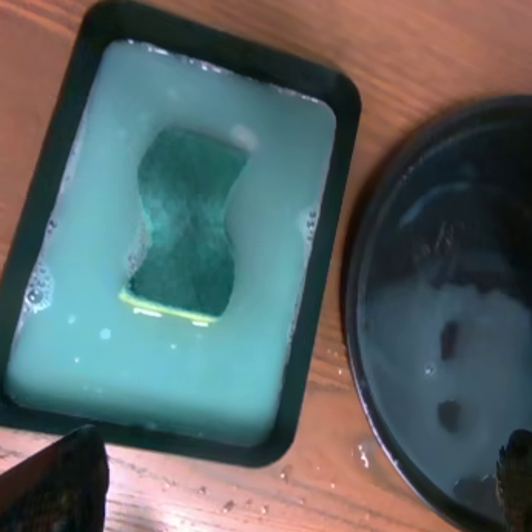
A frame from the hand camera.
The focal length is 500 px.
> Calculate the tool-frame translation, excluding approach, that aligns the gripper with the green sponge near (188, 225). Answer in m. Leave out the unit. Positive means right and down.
-0.073, 0.037
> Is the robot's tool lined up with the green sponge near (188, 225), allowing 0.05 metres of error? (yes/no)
No
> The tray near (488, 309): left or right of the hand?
right
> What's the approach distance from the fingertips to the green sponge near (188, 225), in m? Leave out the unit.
0.229
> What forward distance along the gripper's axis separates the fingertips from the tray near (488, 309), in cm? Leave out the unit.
27.3
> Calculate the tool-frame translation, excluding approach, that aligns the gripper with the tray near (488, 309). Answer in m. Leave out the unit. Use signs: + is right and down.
0.145, 0.122
